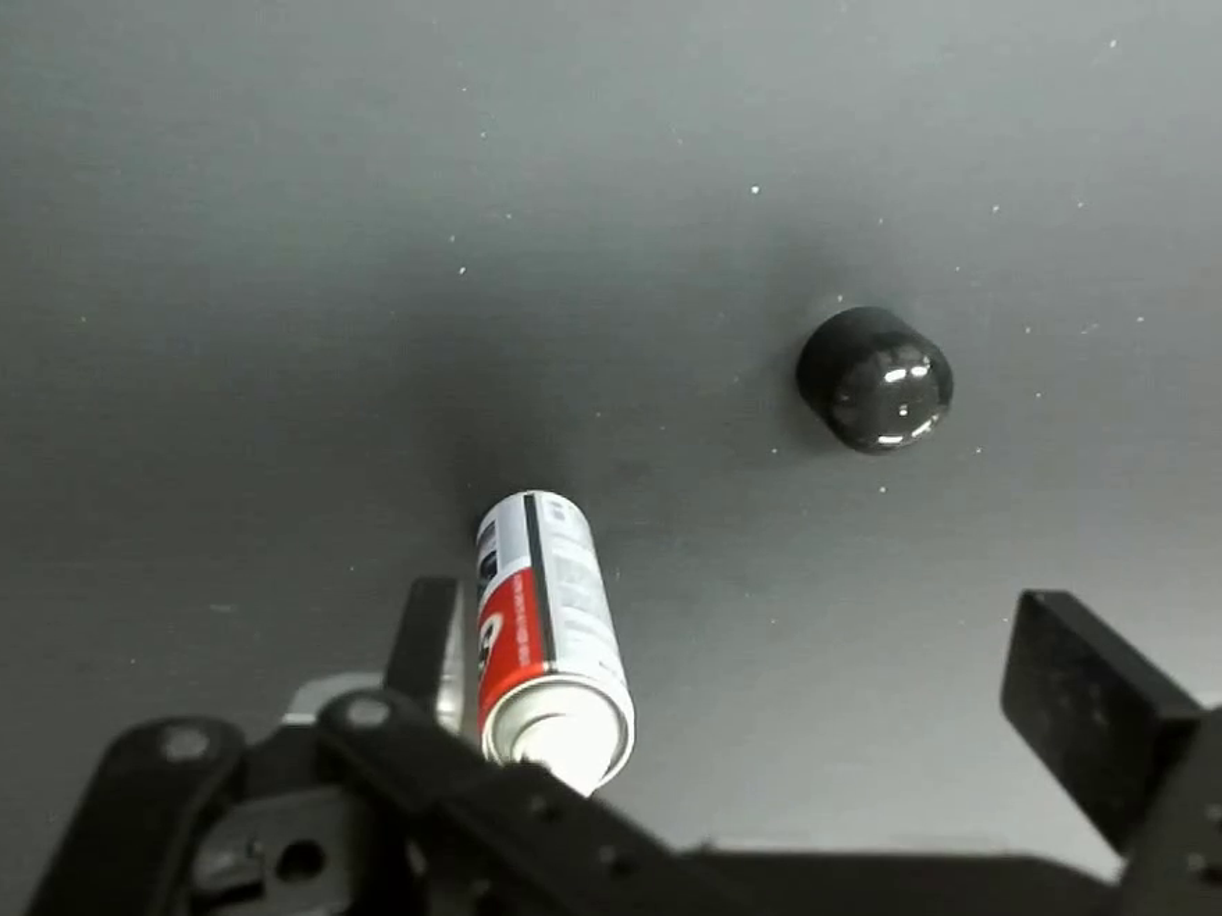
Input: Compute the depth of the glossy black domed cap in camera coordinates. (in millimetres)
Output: 399
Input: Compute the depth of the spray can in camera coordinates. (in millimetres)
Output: 334
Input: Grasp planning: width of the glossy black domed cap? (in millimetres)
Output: 64
